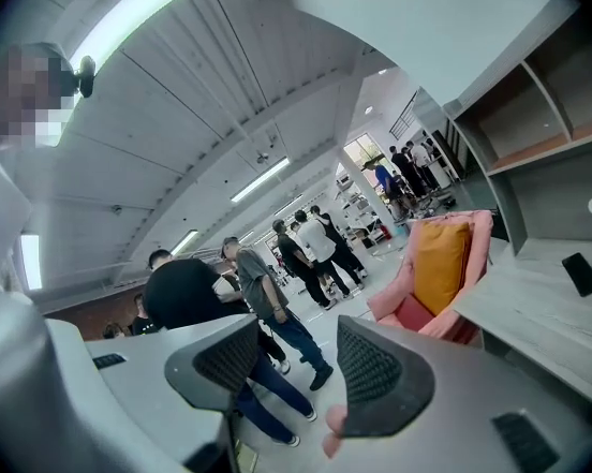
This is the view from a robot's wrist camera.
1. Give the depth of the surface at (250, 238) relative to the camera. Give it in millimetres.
4668 mm
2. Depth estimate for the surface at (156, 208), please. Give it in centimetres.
204.4 cm
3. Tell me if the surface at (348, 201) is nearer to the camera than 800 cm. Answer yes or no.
yes
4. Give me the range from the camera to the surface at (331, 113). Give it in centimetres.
259.4 cm
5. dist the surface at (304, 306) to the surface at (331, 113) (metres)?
4.050 m
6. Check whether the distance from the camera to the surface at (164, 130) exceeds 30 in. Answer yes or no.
yes
